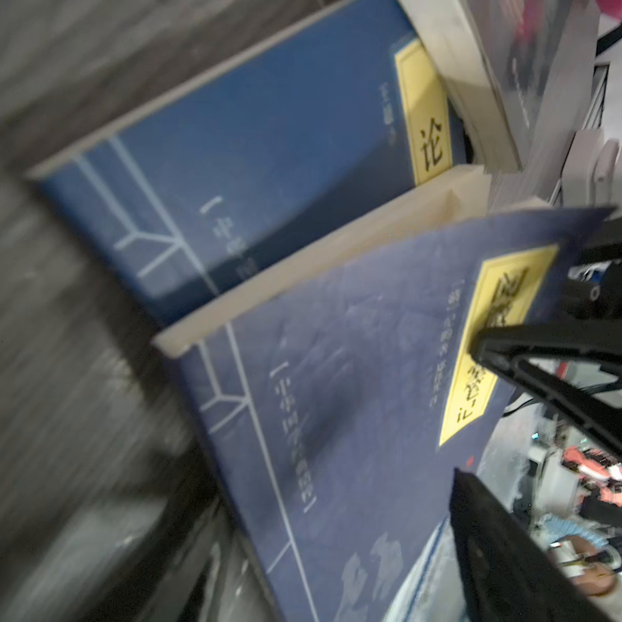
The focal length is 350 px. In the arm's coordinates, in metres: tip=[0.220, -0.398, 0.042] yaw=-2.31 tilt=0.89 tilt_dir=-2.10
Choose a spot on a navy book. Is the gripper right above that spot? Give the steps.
Navy book: at (343, 398)
Spot straight below the gripper: (327, 488)
Gap right in the image ≈ 0.003 m
Gap up in the image ≈ 0.026 m
Image right, in the arm's axes = (cos(yaw), sin(yaw)) = (cos(-2.31), sin(-2.31)) = (-0.674, -0.739)
Image up, in the arm's axes = (-sin(yaw), cos(yaw)) = (0.739, -0.674)
Move = gap right * image right + gap up * image up = 0.003 * (-0.674, -0.739) + 0.026 * (0.739, -0.674) = (0.017, -0.020) m
Goal = tip + move = (0.220, -0.398) + (0.017, -0.020) = (0.237, -0.418) m
Distance to move = sqrt(0.017^2 + (-0.020)^2) = 0.026 m
Lined up (within 0.02 m)? 0.026 >= 0.02, so no
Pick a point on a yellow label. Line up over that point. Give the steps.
Yellow label: at (509, 279)
Spot straight below the gripper: (327, 488)
Gap right in the image ≈ 0.064 m
Gap up in the image ≈ 0.047 m
Image right, in the arm's axes = (cos(yaw), sin(yaw)) = (cos(-2.31), sin(-2.31)) = (-0.674, -0.739)
Image up, in the arm's axes = (-sin(yaw), cos(yaw)) = (0.739, -0.674)
Move = gap right * image right + gap up * image up = 0.064 * (-0.674, -0.739) + 0.047 * (0.739, -0.674) = (-0.008, -0.079) m
Goal = tip + move = (0.220, -0.398) + (-0.008, -0.079) = (0.212, -0.477) m
Distance to move = sqrt((-0.008)^2 + (-0.079)^2) = 0.079 m
Lined up to begin with (within 0.02 m)? 0.079 >= 0.02, so no
